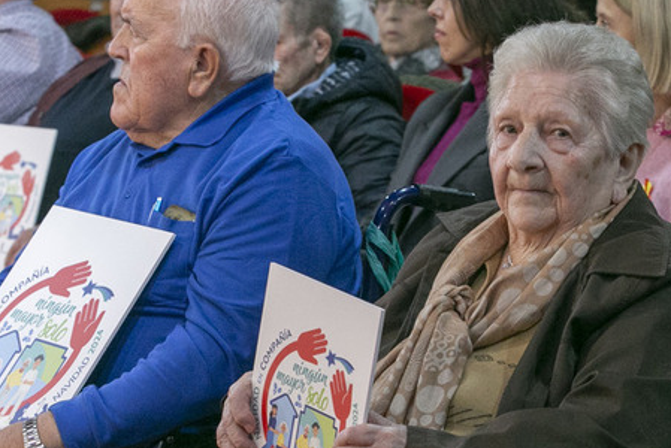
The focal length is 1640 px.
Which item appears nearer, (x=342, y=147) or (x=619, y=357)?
(x=619, y=357)

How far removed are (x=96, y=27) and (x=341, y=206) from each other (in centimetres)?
213

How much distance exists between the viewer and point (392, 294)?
218cm

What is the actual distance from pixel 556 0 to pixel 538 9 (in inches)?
1.7

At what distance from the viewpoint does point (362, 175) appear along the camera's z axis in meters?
3.44

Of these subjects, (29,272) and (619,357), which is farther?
(29,272)

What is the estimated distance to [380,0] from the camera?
4.51 metres

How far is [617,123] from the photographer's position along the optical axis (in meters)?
2.04

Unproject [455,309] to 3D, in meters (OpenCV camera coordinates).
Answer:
(0.15, 0.11, 2.06)

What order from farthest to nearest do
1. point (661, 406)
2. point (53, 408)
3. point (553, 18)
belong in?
point (553, 18) > point (53, 408) > point (661, 406)

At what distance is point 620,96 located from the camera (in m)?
2.05

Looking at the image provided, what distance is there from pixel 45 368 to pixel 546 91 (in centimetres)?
79

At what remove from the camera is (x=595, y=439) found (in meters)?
1.77

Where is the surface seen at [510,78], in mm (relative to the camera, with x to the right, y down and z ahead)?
(222, -184, 2090)

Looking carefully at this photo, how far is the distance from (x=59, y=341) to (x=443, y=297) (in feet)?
1.84

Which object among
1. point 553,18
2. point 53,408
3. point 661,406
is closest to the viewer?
point 661,406

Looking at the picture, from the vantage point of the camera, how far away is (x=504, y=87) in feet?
6.91

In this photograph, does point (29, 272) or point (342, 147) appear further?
point (342, 147)

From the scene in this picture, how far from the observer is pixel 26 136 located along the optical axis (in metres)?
3.28

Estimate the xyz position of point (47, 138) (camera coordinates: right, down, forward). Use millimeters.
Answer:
(-572, -170, 3239)

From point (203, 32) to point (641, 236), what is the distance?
80 cm

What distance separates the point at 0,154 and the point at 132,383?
4.17ft

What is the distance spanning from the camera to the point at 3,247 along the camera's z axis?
335cm
